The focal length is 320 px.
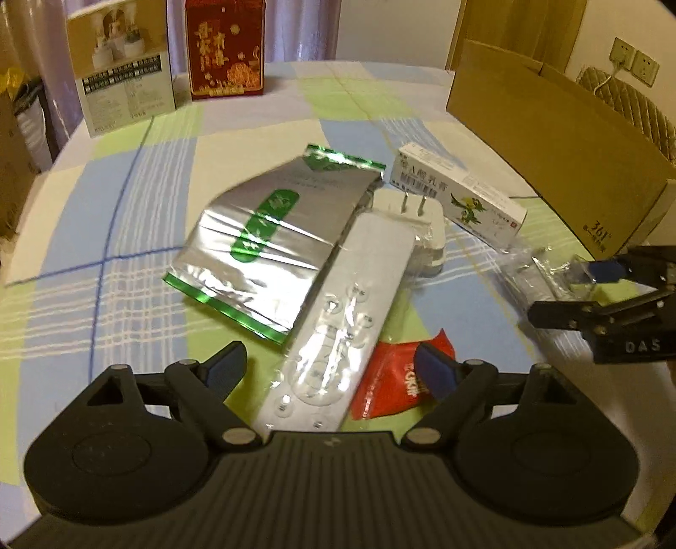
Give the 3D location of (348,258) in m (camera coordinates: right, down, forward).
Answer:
(0.009, -0.006, 0.176)

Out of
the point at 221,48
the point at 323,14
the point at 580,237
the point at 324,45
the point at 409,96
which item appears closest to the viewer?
the point at 580,237

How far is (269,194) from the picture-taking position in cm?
19.8

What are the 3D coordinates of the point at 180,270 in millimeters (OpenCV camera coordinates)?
(-88, 1, 169)

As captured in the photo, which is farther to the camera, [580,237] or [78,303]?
[580,237]

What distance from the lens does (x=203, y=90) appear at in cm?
36.4

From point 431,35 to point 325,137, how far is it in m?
0.676

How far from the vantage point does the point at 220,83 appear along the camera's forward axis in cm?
36.2

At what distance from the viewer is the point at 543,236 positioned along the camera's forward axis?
26.8cm

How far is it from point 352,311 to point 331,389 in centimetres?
4.2

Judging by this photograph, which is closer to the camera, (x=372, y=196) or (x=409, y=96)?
(x=372, y=196)

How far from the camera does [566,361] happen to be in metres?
0.181

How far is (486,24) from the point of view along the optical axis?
51.9cm

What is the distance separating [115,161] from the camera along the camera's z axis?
277 mm

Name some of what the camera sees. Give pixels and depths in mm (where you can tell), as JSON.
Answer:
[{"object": "cardboard box", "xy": [562, 148], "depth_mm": 260}, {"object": "plug", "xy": [416, 220]}, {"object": "small carton", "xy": [456, 190], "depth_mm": 241}, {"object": "foil pouch", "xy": [270, 236], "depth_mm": 180}, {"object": "remote", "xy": [338, 320], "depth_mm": 161}]

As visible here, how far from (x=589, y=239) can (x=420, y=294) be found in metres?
0.231

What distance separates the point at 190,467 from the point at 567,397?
0.317 feet

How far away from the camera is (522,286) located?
0.200 meters
